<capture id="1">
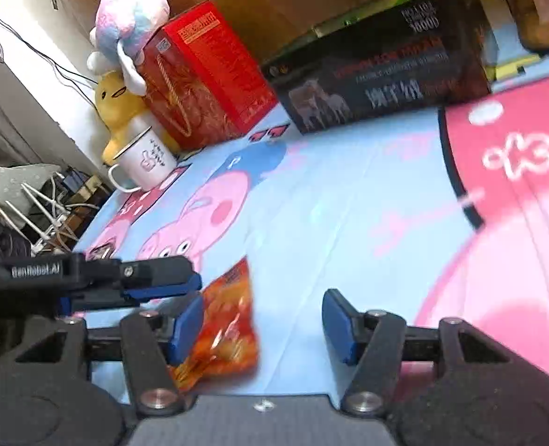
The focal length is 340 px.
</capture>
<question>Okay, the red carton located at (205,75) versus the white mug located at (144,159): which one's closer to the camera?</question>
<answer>the red carton</answer>
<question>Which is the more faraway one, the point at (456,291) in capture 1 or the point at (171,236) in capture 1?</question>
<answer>the point at (171,236) in capture 1</answer>
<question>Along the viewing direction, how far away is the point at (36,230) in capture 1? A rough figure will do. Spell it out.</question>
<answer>seventy-eight centimetres</answer>
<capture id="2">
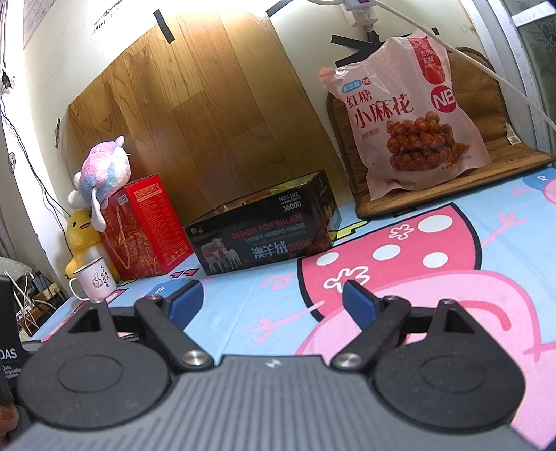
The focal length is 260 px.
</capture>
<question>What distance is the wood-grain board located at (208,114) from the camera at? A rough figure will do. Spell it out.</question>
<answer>forty-seven centimetres</answer>
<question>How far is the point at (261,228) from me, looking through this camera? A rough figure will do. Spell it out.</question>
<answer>thirty-two centimetres</answer>
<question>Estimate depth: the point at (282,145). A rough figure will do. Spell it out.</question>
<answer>forty-seven centimetres</answer>
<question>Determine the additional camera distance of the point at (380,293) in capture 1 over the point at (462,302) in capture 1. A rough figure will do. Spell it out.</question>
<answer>three centimetres</answer>
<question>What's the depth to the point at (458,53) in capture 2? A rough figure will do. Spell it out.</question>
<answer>twenty centimetres</answer>
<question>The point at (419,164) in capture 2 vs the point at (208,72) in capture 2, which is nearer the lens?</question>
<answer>the point at (419,164) in capture 2</answer>
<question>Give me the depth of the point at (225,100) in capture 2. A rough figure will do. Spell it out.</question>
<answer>forty-five centimetres</answer>
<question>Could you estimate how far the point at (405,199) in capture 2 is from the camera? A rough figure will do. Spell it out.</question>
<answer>thirty-two centimetres</answer>
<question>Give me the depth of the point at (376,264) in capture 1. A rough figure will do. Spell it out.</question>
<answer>seventeen centimetres</answer>
